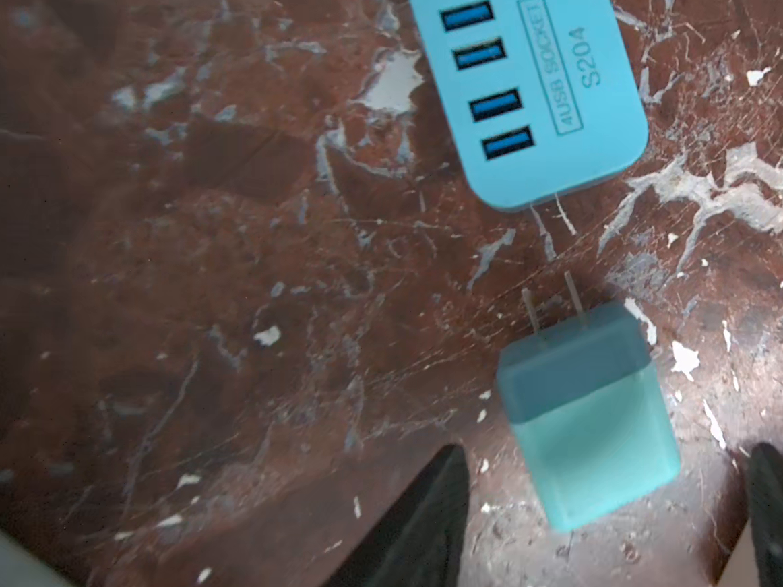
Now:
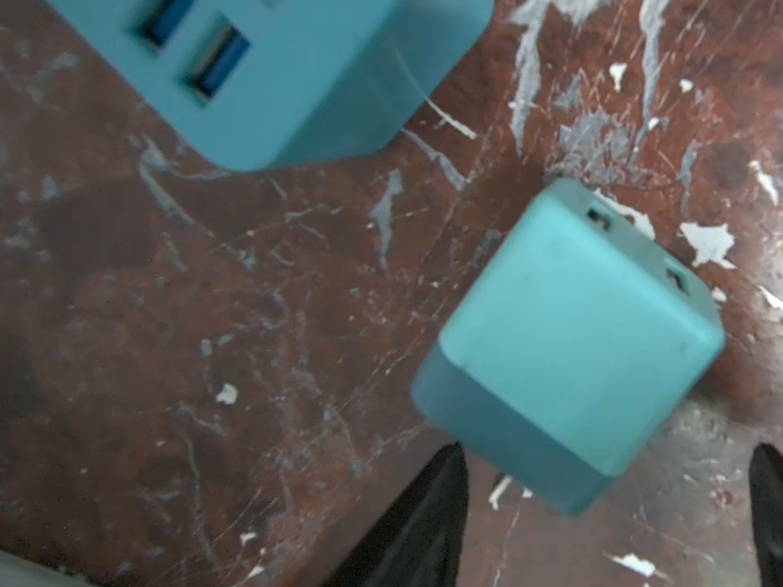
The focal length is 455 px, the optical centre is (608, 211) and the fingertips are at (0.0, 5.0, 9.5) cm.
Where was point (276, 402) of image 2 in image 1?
[311, 359]
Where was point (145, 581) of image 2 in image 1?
[19, 500]
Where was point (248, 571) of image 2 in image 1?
[162, 518]
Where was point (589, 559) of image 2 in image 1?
[509, 584]
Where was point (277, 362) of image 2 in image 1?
[335, 326]
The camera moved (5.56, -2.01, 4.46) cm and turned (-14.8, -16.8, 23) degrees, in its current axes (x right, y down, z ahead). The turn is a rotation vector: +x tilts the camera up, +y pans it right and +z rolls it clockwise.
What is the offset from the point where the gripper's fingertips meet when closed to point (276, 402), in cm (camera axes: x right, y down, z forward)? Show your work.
In image 1: (311, 359)
Lens distortion: small
Without the rotation = (311, 359) rotated by (14.8, 16.8, -23) degrees = (528, 291)
Disparity in x = 528 - 276 = 252 px
Pixels from centre = 528 - 608 = -80 px
Depth = (focal length * move right - pixels from centre * move ahead) / disparity = (455 * 5.56 - (-80) * 4.46) / 252 = (2529.8 - (-356.8)) / 252 = 2886.6 / 252 = 11.5 cm
Right of the camera ~ -8.4 cm
Down from the camera ~ 4.5 cm
Offset = (right, down, depth) - fingertips = (-8.4, 4.5, 11.5) - (0.0, 5.0, 9.5) = (-8.4, -0.5, 2.0) cm
Between the fingers? no
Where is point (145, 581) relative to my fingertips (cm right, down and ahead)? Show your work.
In image 1: (19, 500)
Lens distortion: small
Without the rotation = (19, 500) rotated by (14.8, 16.8, -23) degrees = (408, 430)
Disparity in x = 408 - 145 = 263 px
Pixels from centre = 408 - 608 = -200 px
Depth = (focal length * move right - pixels from centre * move ahead) / disparity = (455 * 5.56 - (-200) * 4.46) / 263 = (2529.8 - (-892)) / 263 = 3421.8 / 263 = 13.0 cm
Right of the camera ~ -13.3 cm
Down from the camera ~ 9.9 cm
Offset = (right, down, depth) - fingertips = (-13.3, 9.9, 13.0) - (0.0, 5.0, 9.5) = (-13.3, 4.9, 3.5) cm
Between the fingers? no
